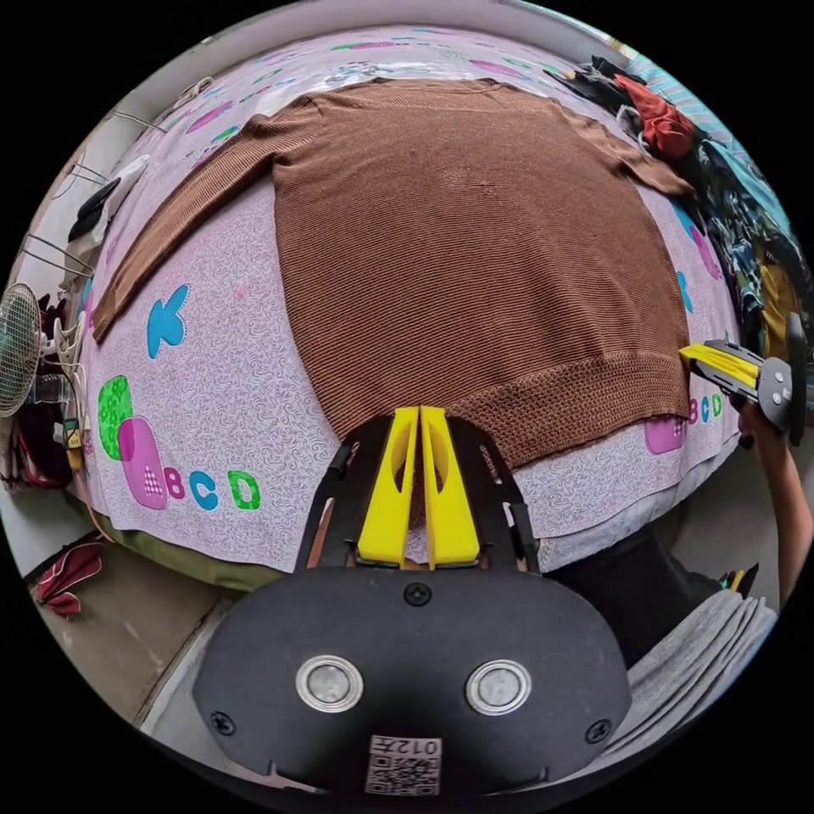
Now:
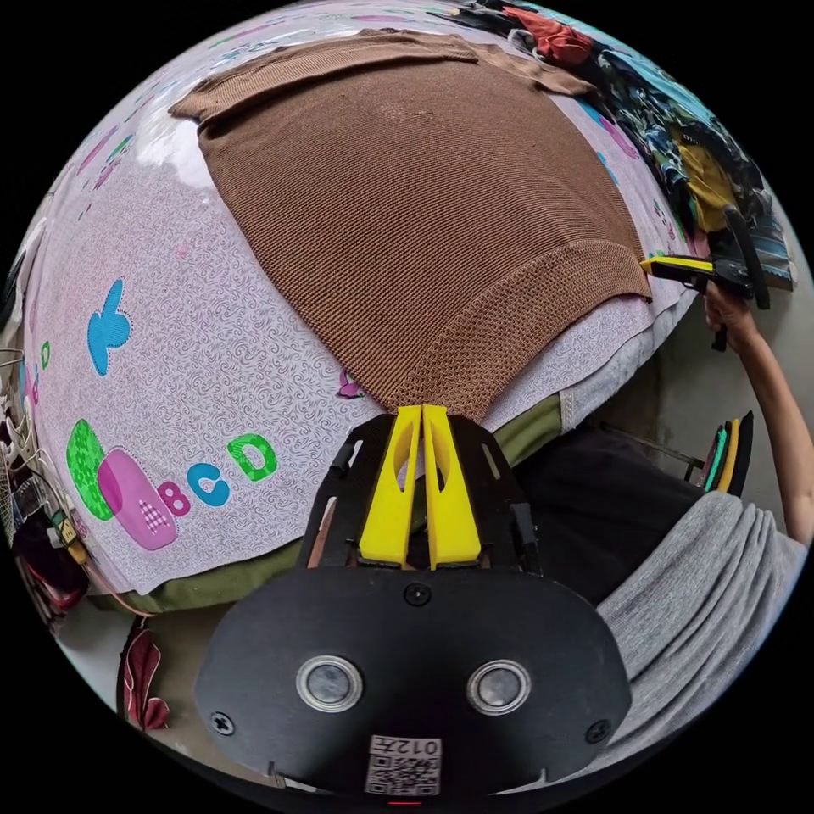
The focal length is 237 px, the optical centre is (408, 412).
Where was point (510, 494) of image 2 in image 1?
on the gripper
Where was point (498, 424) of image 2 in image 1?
hidden
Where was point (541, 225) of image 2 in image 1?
[576, 329]
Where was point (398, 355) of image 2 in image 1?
hidden
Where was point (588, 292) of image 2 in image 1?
[610, 413]
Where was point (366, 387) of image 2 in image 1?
hidden
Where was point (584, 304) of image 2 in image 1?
[600, 427]
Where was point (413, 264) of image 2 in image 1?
[422, 348]
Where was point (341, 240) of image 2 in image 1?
[362, 308]
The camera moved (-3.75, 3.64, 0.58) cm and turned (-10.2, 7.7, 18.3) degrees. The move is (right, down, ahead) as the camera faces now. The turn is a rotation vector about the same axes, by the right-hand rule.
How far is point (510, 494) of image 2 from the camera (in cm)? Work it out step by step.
Same point in image 1: it moves with the camera, so can't triangulate
Depth ≈ 7.7 cm
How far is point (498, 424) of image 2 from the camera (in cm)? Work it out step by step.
Same point in image 1: hidden, so can't triangulate
Depth ≈ 21.0 cm
